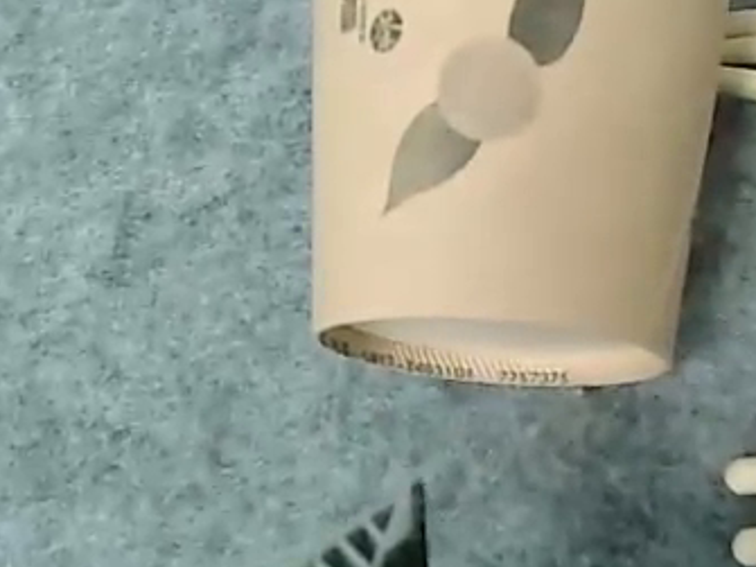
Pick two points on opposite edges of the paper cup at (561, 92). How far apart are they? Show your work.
Physical size ≈ 5.2 cm
Edge pixels: (314, 92), (714, 92)
Size in pixels = 714 - 314 = 400 px
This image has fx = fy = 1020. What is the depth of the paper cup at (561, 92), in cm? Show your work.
Depth = focal length × physical size / size in pixels = 1020 × 5.2 / 400 = 13.3 cm
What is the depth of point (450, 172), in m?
0.12
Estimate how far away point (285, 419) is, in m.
0.16
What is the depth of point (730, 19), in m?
0.16
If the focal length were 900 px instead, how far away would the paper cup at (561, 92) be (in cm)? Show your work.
Depth = focal length × physical size / size in pixels = 900 × 5.2 / 400 = 11.7 cm
